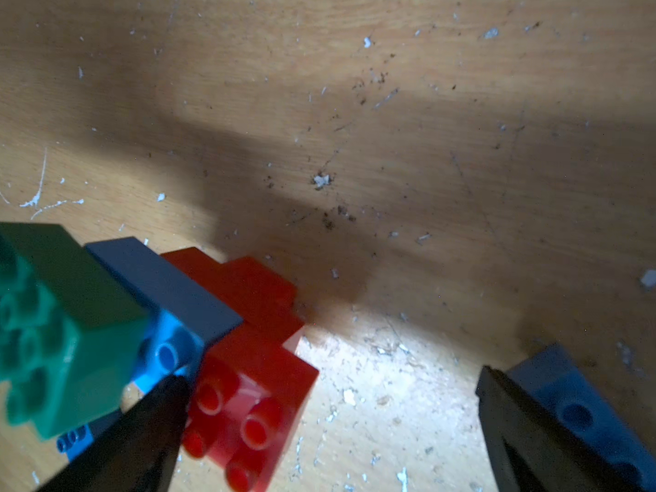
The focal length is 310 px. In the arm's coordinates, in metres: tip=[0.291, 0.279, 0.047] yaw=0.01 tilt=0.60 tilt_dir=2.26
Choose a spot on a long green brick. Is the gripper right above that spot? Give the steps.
Long green brick: pixel (69, 312)
Spot straight below the gripper: (325, 390)
Offset right in the image ≈ -0.054 m
Offset up in the image ≈ 0.027 m
Image right, in the arm's axes = (cos(yaw), sin(yaw)) = (cos(0.01), sin(0.01)) = (1.000, 0.010)
Image up, in the arm's axes = (-sin(yaw), cos(yaw)) = (-0.010, 1.000)
Move = offset right × image right + offset up × image up = -0.054 × (1.000, 0.010) + 0.027 × (-0.010, 1.000) = (-0.054, 0.026) m
New position = tip + move = (0.291, 0.279) + (-0.054, 0.026) = (0.237, 0.305) m
Distance to move = √((-0.054)² + 0.026²) = 0.060 m
Lined up (within 0.02 m)? 0.060 ≥ 0.02, so no
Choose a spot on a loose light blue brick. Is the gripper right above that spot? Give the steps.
Loose light blue brick: pixel (586, 414)
Spot straight below the gripper: (325, 390)
Offset right in the image ≈ 0.068 m
Offset up in the image ≈ 0.002 m
Image right, in the arm's axes = (cos(yaw), sin(yaw)) = (cos(0.01), sin(0.01)) = (1.000, 0.010)
Image up, in the arm's axes = (-sin(yaw), cos(yaw)) = (-0.010, 1.000)
Move = offset right × image right + offset up × image up = 0.068 × (1.000, 0.010) + 0.002 × (-0.010, 1.000) = (0.068, 0.003) m
New position = tip + move = (0.291, 0.279) + (0.068, 0.003) = (0.359, 0.282) m
Distance to move = √(0.068² + 0.003²) = 0.068 m
Lined up (within 0.02 m)? 0.068 ≥ 0.02, so no
